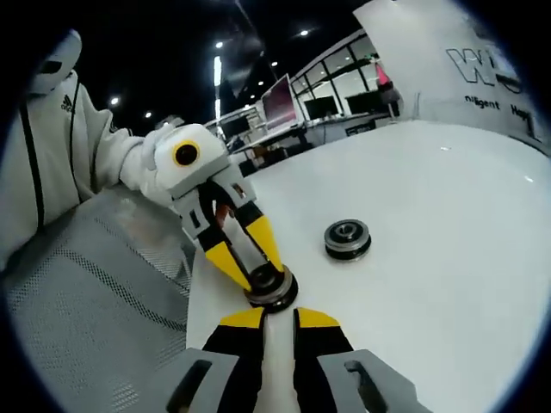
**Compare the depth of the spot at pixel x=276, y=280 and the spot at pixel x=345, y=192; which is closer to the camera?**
spot at pixel x=276, y=280

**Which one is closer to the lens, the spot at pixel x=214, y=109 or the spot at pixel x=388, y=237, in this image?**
spot at pixel x=388, y=237

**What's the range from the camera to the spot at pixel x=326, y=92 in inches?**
126.4

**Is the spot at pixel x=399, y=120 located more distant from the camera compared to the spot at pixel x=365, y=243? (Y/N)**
Y.

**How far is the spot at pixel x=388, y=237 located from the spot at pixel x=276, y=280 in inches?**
4.4

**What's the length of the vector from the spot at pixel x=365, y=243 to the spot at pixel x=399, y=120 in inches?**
95.6

